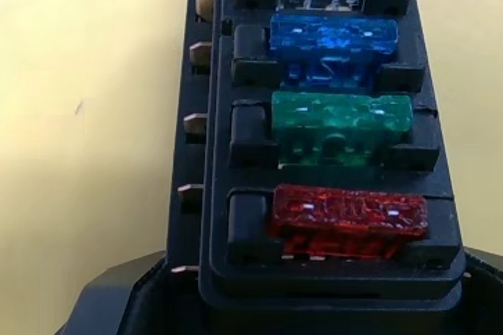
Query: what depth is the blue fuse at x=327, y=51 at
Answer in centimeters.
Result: 9.3 cm
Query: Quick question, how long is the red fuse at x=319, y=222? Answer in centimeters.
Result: 2.1 cm
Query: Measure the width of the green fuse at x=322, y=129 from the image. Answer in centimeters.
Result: 1.1 cm
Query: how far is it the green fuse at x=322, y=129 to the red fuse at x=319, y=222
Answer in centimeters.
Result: 1.6 cm
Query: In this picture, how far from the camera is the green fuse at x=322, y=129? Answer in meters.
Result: 0.084 m
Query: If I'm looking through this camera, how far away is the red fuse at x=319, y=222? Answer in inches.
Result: 3.0 in
